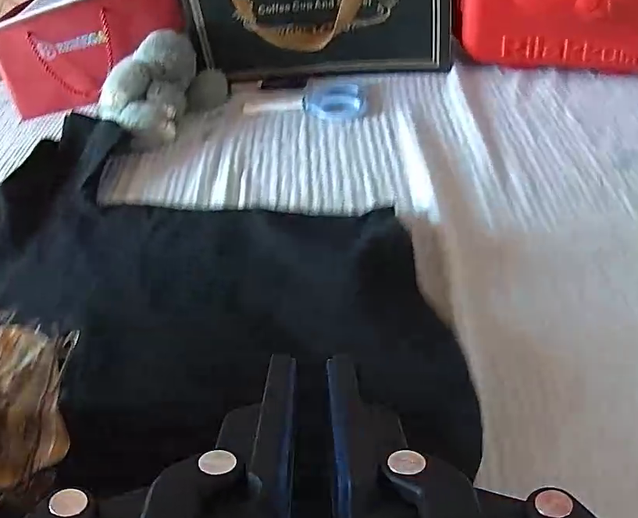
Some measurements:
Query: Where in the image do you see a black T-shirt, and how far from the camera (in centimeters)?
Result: [218, 292], 32 centimetres
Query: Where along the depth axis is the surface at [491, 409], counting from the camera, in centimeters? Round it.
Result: 26
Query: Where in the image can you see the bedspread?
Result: [585, 261]
